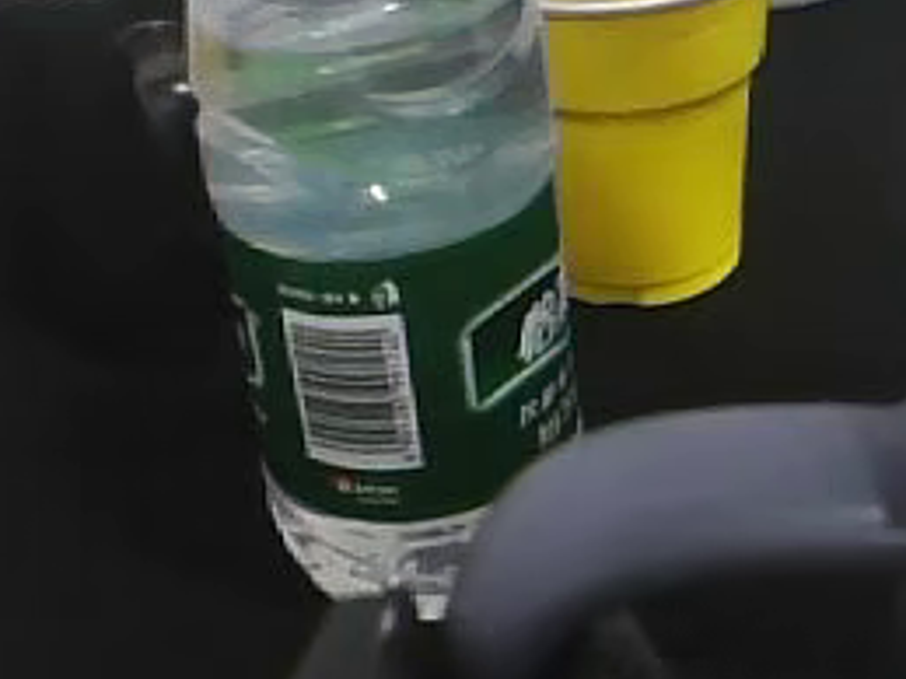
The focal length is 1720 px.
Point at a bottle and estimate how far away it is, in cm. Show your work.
Position in the image: (362, 15)
Opposite edges: (201, 115), (544, 72)
Apparent size = √((544 − 201)² + (115 − 72)²) = 346 px
Actual size ≈ 5.5 cm
Depth = focal length × actual size ÷ apparent size = 1720 × 5.5 ÷ 346 = 27.3 cm
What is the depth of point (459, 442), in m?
0.287
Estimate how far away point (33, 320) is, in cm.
40.6
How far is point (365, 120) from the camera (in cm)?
26.0
